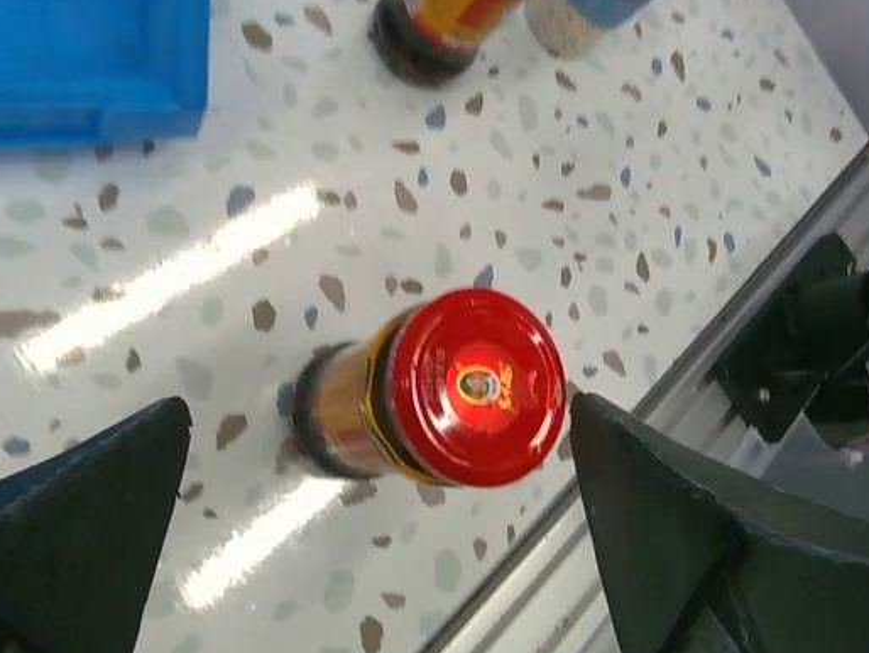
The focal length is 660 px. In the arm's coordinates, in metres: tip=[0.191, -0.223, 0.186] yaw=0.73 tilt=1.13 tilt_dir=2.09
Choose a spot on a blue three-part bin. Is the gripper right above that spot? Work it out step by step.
Blue three-part bin: pixel (39, 10)
Where the gripper would land: (233, 432)
Offset right in the picture ≈ -0.106 m
Offset up in the picture ≈ 0.192 m
Picture right, in the arm's axes = (cos(yaw), sin(yaw)) = (cos(0.73), sin(0.73)) = (0.745, 0.667)
Picture up, in the arm's axes = (-sin(yaw), cos(yaw)) = (-0.667, 0.745)
Move = offset right × picture right + offset up × picture up = -0.106 × (0.745, 0.667) + 0.192 × (-0.667, 0.745) = (-0.207, 0.072) m
Target = tip + move = (0.191, -0.223) + (-0.207, 0.072) = (-0.016, -0.151) m
Length of the move = √((-0.207)² + 0.072²) = 0.219 m
Lined up (within 0.02 m)? 0.219 ≥ 0.02, so no
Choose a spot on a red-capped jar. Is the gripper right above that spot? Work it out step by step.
Red-capped jar: pixel (452, 398)
Where the gripper would land: (233, 432)
Offset right in the picture ≈ 0.043 m
Offset up in the picture ≈ 0.007 m
Picture right, in the arm's axes = (cos(yaw), sin(yaw)) = (cos(0.73), sin(0.73)) = (0.745, 0.667)
Picture up, in the arm's axes = (-sin(yaw), cos(yaw)) = (-0.667, 0.745)
Move = offset right × picture right + offset up × picture up = 0.043 × (0.745, 0.667) + 0.007 × (-0.667, 0.745) = (0.027, 0.034) m
Target = tip + move = (0.191, -0.223) + (0.027, 0.034) = (0.218, -0.189) m
Length of the move = √(0.027² + 0.034²) = 0.043 m
Lined up (within 0.02 m)? 0.043 ≥ 0.02, so no
